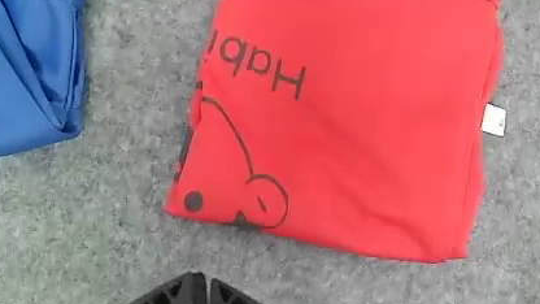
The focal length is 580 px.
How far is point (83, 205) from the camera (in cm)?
28.0
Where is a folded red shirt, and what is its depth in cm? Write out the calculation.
Pixel: (351, 117)
Edge pixels: (209, 42), (484, 111)
Span in the image = sqrt((484 - 209)^2 + (111 - 42)^2) = 284 px
Physical span ≈ 14.2 cm
Depth = focal length * physical span / span in the image = 580 * 14.2 / 284 = 29.0 cm
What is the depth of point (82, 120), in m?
0.278
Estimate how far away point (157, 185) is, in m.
0.288
